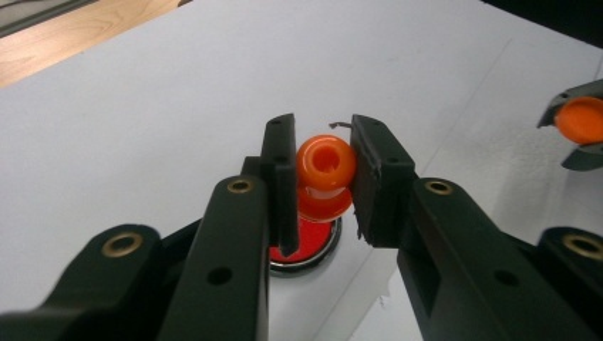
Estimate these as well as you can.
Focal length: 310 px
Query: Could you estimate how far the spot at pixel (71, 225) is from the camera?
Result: 18.7 centimeters
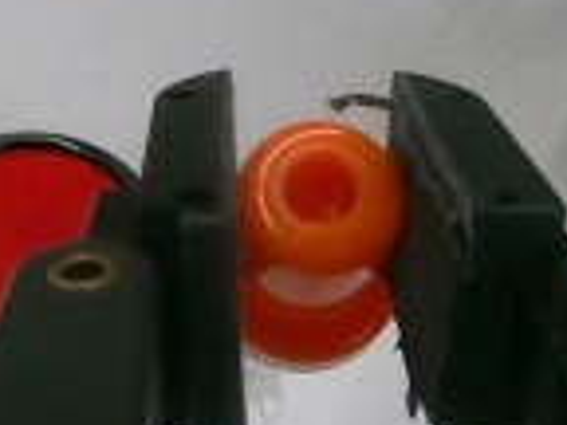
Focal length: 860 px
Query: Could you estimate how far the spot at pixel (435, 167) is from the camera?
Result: 8.9 centimeters
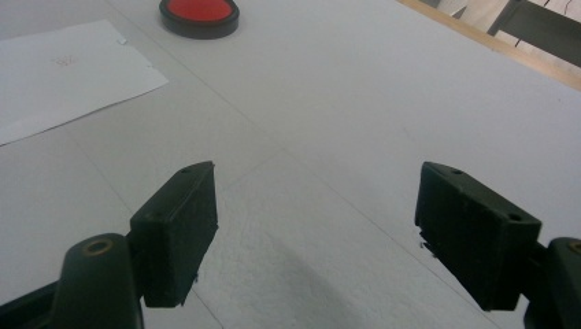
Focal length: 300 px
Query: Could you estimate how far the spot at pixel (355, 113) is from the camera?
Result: 22.6 centimeters
